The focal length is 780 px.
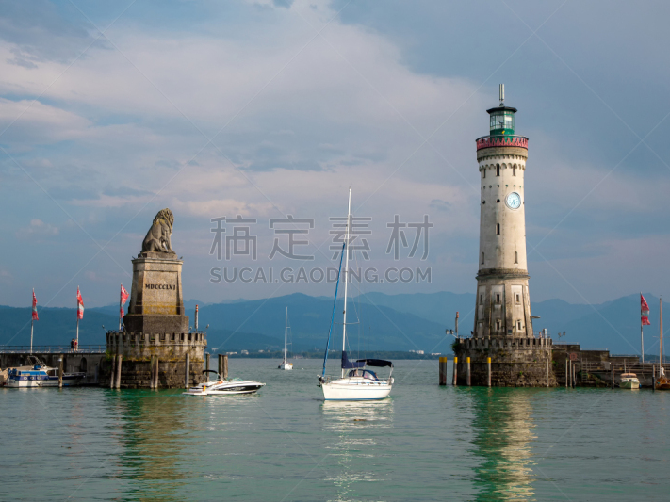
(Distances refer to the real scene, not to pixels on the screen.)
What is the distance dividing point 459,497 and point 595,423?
90.5ft

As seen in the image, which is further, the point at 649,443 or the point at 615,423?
the point at 615,423

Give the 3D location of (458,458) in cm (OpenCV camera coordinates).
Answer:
(618, 1039, 3906)

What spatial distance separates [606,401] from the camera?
71.8 meters

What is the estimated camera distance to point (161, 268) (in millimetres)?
77747

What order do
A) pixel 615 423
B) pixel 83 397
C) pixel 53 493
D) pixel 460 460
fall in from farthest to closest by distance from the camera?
1. pixel 83 397
2. pixel 615 423
3. pixel 460 460
4. pixel 53 493

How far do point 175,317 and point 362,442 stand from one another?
38380mm

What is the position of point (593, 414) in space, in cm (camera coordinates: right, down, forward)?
(1974, 1255, 5982)

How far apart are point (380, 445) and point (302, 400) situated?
3197cm

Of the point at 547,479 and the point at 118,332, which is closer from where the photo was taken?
the point at 547,479

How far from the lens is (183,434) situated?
45.9 m

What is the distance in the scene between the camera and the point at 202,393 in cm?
7197

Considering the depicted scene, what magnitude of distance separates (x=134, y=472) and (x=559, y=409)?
40.2 meters

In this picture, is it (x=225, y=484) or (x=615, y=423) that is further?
(x=615, y=423)

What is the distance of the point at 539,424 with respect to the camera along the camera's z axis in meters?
53.0

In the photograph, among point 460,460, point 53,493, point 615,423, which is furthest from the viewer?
point 615,423

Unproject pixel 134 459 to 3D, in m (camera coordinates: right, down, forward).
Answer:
(-9.66, 10.03, 37.23)

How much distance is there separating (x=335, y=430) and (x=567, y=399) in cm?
3252

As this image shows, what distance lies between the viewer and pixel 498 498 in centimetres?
3012

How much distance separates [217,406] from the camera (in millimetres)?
64263

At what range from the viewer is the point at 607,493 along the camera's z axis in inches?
1229

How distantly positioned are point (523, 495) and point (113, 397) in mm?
47340

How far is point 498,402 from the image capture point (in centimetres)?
6910
